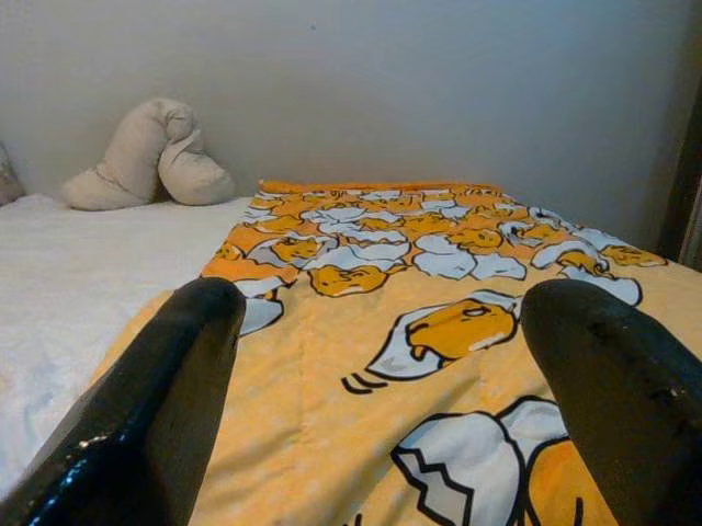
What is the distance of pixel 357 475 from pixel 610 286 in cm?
47.1

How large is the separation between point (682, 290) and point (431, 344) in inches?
15.33

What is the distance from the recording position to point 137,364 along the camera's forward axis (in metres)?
0.065

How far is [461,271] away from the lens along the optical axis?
690mm

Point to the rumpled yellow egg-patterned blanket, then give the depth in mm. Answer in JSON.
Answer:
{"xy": [440, 284], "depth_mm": 641}

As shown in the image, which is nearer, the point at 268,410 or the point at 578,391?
the point at 578,391

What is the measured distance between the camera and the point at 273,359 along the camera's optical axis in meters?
0.445

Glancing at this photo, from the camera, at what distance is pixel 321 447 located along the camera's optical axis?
0.334 meters

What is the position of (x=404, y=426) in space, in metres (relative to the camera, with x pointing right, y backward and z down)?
(0.042, -0.350, 0.130)

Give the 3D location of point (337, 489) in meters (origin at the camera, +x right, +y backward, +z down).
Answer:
(-0.009, -0.305, 0.156)

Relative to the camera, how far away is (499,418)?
36.1 centimetres

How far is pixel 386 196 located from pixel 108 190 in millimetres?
766

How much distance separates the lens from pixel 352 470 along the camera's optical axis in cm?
31.6

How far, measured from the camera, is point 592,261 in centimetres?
68.6

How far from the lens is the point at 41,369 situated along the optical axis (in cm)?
46.0

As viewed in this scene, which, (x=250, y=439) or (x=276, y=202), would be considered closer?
(x=250, y=439)

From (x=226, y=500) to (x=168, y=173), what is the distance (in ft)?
3.650

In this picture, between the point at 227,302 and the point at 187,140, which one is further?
the point at 187,140
